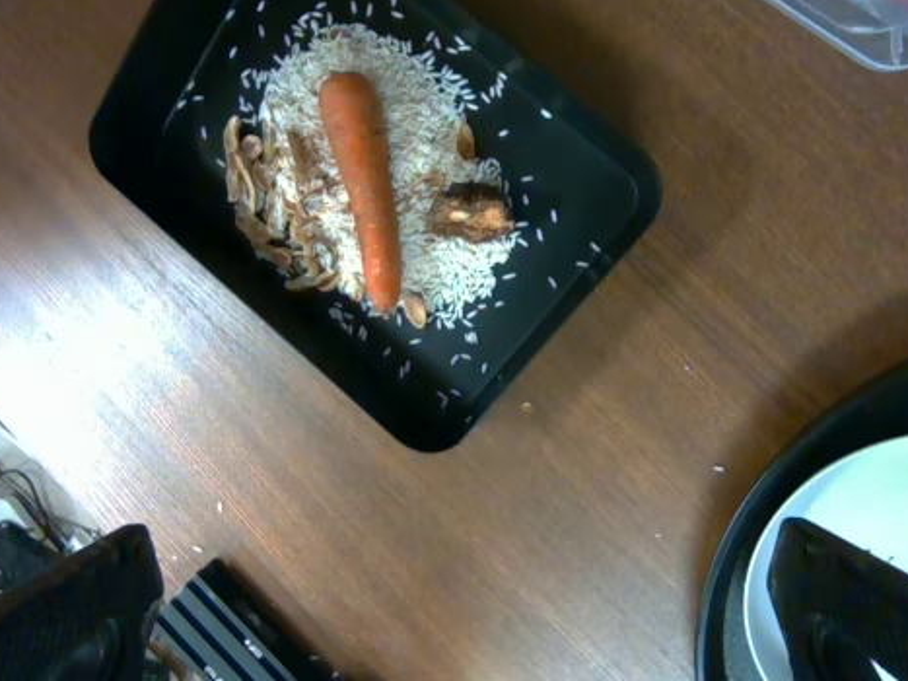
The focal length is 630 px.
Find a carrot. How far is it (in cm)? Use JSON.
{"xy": [349, 104], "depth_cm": 31.8}
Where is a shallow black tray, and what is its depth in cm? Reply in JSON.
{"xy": [177, 90], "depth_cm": 37.0}
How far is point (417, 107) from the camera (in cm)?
33.3
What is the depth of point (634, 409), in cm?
34.0
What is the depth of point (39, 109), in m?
0.402
